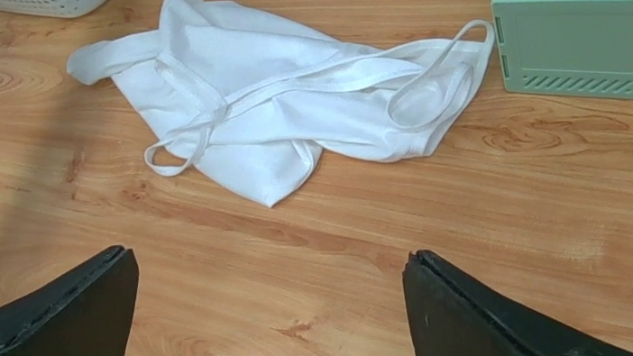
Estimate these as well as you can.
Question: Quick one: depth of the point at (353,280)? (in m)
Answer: 0.380m.

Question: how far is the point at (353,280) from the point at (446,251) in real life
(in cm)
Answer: 6.2cm.

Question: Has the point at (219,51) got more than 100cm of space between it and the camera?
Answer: No.

